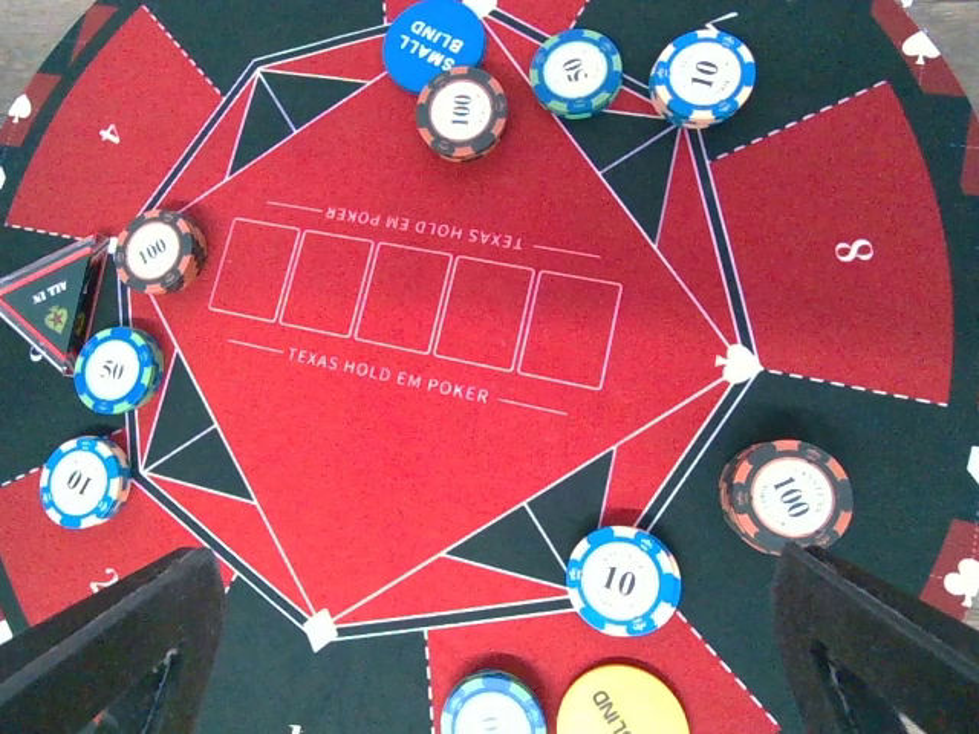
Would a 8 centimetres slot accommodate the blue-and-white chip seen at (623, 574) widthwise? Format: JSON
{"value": true}
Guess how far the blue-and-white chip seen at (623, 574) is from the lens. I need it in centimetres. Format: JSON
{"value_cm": 22}
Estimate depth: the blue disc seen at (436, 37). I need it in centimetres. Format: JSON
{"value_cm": 28}
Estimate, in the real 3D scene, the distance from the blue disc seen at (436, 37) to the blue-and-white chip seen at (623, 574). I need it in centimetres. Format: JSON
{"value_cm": 25}
